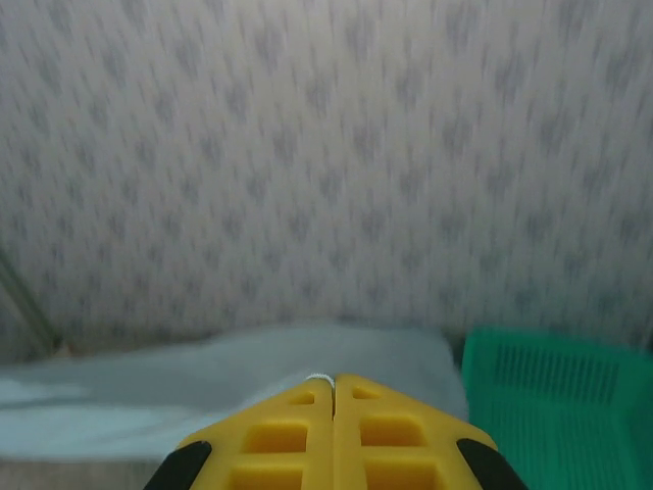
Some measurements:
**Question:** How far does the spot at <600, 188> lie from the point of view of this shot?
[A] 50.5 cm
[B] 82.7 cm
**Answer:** [A] 50.5 cm

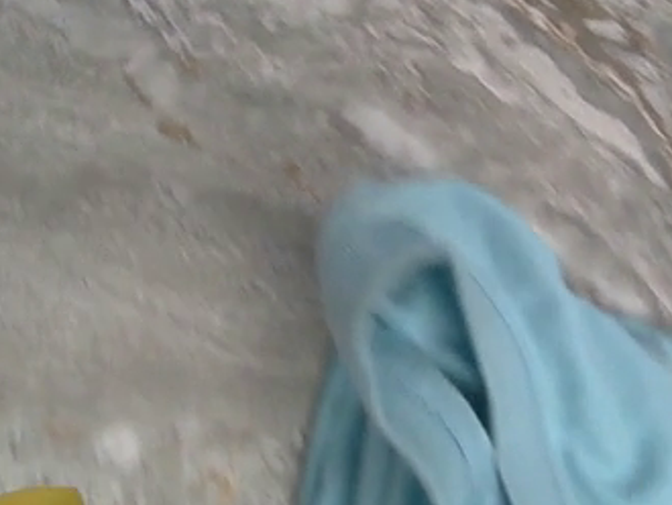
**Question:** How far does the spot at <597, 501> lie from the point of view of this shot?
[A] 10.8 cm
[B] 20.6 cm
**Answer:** [B] 20.6 cm

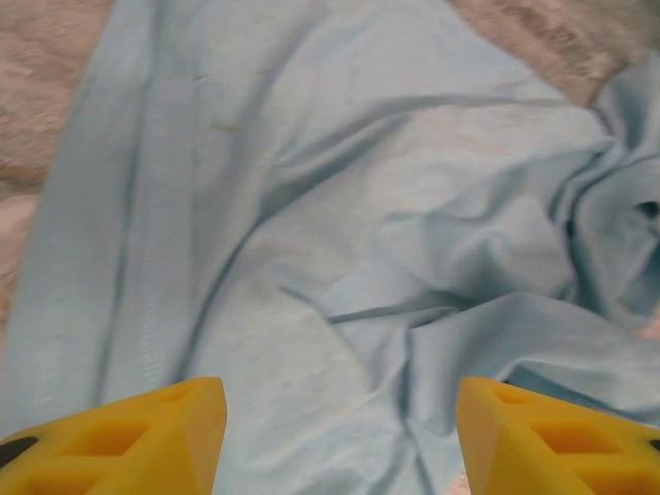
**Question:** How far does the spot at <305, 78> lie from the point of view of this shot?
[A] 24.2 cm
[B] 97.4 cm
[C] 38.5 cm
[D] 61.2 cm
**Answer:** [A] 24.2 cm

